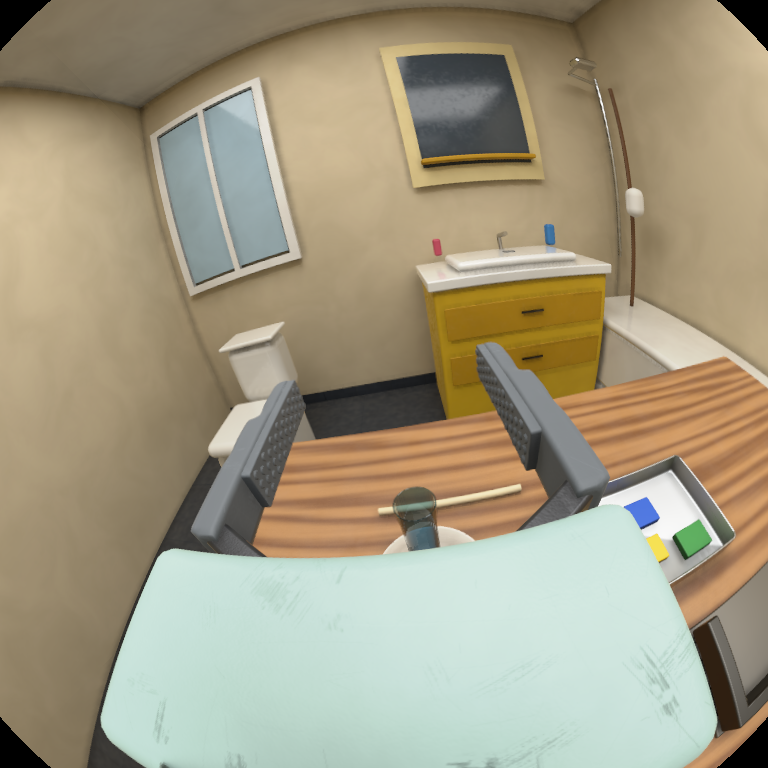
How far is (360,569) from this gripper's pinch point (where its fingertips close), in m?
0.102

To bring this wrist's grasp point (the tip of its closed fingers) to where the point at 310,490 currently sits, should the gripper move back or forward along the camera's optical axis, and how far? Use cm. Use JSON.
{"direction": "forward", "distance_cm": 28.5}

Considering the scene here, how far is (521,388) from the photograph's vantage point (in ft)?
0.298

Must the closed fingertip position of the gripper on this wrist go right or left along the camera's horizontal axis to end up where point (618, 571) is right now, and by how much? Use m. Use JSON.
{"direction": "right", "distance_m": 0.029}

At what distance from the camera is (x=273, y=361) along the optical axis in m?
1.529

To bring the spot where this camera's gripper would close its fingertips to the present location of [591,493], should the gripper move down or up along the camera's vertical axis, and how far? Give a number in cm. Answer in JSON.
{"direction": "down", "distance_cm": 2.7}

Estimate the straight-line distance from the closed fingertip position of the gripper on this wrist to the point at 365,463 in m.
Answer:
0.339

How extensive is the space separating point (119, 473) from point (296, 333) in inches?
56.27

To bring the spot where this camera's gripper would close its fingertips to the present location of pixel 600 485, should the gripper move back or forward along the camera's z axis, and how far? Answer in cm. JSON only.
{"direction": "back", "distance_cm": 8.1}

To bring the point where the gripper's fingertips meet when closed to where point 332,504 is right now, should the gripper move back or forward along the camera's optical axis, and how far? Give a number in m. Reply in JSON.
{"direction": "forward", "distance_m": 0.256}

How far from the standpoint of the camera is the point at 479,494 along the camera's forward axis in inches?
13.58

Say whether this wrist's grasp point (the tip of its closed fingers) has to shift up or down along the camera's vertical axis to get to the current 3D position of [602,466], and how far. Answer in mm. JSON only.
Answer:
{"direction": "down", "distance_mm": 22}

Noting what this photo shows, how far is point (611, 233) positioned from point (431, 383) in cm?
177.9

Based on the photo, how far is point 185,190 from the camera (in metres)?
1.437

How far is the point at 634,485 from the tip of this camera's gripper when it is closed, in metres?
0.376

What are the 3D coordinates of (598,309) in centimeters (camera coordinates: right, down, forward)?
(112.6, -39.1, 130.3)

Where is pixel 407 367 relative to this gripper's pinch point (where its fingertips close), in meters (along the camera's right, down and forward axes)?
(0.164, -0.113, 2.006)

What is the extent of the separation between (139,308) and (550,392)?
249.9 centimetres

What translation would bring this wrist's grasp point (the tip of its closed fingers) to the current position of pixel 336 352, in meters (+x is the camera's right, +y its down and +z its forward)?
(-0.328, -0.214, 1.951)

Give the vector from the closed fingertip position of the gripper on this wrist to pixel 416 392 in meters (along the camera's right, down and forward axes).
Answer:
(0.225, 0.062, 1.991)
